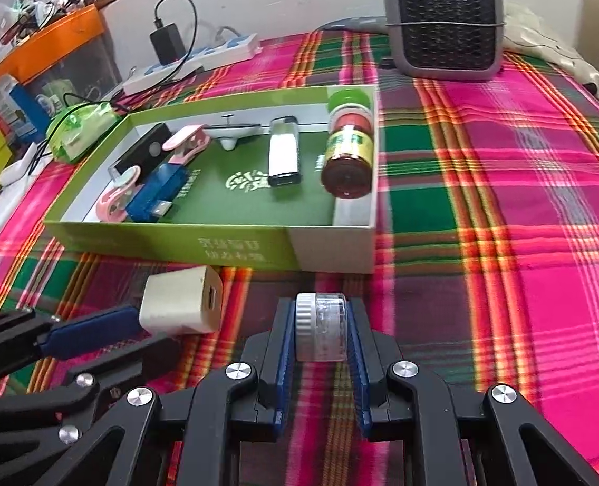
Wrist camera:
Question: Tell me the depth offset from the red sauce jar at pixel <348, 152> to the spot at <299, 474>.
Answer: roughly -66 mm

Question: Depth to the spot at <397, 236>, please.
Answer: roughly 167 mm

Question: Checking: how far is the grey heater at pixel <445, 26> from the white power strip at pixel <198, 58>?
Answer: roughly 369 mm

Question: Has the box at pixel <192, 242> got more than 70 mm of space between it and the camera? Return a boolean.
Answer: true

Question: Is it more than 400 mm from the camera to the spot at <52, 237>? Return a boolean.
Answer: false

